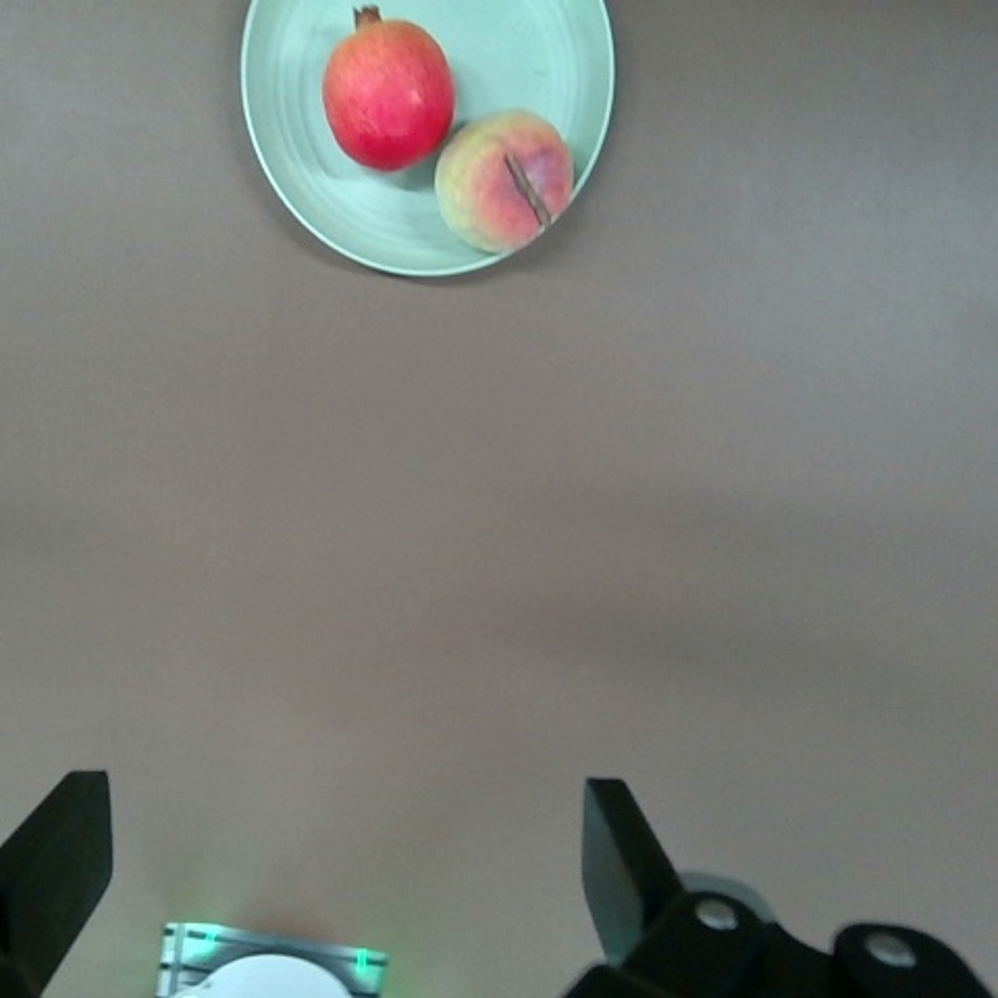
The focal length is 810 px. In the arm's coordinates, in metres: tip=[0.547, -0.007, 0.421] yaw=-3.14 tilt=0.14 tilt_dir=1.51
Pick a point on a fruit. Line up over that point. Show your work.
Fruit: at (389, 94)
Where the gripper would land: (390, 434)
Error right in the image ≈ 0.004 m
Error up in the image ≈ 0.205 m
Image right, in the arm's axes = (cos(yaw), sin(yaw)) = (cos(-3.14), sin(-3.14)) = (-1.000, -0.002)
Image up, in the arm's axes = (-sin(yaw), cos(yaw)) = (0.002, -1.000)
Move = error right × image right + error up × image up = 0.004 × (-1.000, -0.002) + 0.205 × (0.002, -1.000) = (-0.004, -0.205) m
New position = tip + move = (0.547, -0.007) + (-0.004, -0.205) = (0.543, -0.212) m
Length of the move = √((-0.004)² + (-0.205)²) = 0.205 m
Lined up to begin with (within 0.02 m)? 0.205 ≥ 0.02, so no
